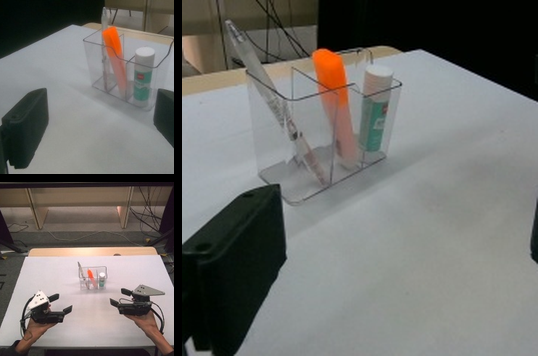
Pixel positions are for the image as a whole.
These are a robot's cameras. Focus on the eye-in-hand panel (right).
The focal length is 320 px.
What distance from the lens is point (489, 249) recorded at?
0.270 meters

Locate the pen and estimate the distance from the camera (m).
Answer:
[270,95], 0.235 m

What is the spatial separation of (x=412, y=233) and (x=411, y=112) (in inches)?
8.88

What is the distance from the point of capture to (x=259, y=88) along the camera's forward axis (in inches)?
9.59

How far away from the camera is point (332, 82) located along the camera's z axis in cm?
25.0

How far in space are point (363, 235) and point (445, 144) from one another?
184mm

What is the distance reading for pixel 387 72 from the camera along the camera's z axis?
0.954ft

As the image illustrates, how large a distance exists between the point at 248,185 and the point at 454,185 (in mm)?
204

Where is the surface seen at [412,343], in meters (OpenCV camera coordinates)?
(0.034, 0.107, 0.205)

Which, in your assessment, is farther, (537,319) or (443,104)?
(443,104)

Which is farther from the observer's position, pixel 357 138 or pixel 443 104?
pixel 443 104

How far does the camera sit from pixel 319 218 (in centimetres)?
28.0

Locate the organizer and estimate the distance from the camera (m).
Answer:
[272,159], 0.279 m

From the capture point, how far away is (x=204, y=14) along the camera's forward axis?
1513 mm

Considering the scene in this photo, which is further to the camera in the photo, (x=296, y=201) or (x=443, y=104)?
(x=443, y=104)

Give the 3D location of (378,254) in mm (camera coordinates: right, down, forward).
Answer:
(15, 61, 257)

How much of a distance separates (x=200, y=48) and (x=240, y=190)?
188.9cm

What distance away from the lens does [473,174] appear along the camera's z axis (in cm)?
35.3

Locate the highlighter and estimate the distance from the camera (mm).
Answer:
(335, 95), 246 mm

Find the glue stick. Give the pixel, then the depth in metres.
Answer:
(370,112), 0.288 metres

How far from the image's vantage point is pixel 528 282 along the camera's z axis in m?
0.248
